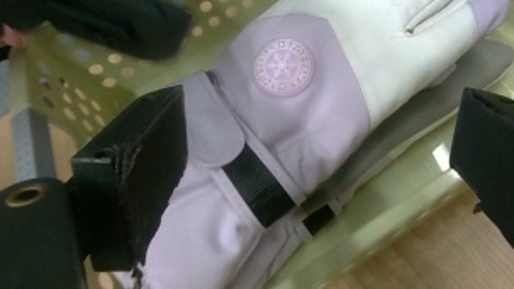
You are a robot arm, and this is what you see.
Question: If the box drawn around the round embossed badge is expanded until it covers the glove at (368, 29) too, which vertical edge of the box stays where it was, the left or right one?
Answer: left

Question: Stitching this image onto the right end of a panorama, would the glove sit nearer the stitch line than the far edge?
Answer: no

